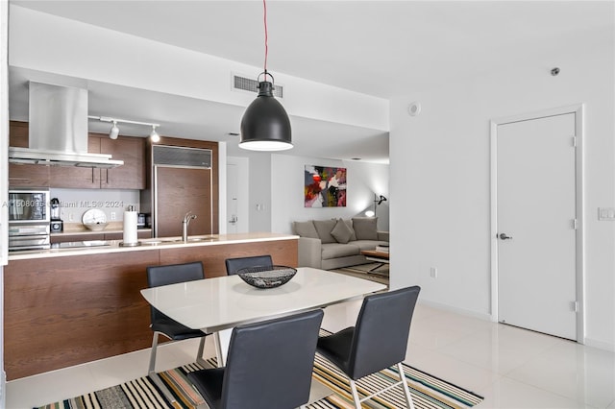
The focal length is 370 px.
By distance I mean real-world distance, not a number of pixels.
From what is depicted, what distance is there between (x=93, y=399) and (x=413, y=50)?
3575 mm

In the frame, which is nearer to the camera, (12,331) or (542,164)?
(12,331)

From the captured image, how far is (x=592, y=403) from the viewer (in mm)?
2281

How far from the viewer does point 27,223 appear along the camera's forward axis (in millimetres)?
3969

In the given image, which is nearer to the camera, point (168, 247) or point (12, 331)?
point (12, 331)

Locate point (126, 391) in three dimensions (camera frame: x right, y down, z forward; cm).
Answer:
(-120, 123, 245)

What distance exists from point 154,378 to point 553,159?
3839mm

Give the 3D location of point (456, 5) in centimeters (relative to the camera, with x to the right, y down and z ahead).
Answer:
(102, -136, 254)

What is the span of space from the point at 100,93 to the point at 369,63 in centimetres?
242

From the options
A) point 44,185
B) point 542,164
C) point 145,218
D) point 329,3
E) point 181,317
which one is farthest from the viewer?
point 145,218

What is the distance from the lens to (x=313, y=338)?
1.57 meters

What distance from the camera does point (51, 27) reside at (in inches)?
104

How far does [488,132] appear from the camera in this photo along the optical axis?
3916 mm

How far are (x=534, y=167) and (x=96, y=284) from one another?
159 inches

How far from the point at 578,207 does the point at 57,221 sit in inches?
228

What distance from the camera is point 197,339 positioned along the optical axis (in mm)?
3338

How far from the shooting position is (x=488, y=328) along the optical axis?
3.67 metres

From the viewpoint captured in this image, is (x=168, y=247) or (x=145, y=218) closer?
(x=168, y=247)

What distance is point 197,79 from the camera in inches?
130

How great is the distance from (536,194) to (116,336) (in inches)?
156

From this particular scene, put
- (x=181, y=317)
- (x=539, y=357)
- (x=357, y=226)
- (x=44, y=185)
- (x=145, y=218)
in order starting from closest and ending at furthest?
(x=181, y=317) < (x=539, y=357) < (x=44, y=185) < (x=145, y=218) < (x=357, y=226)

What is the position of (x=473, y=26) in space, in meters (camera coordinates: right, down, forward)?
(1.27, -1.37, 2.85)

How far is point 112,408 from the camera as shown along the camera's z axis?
2.24 m
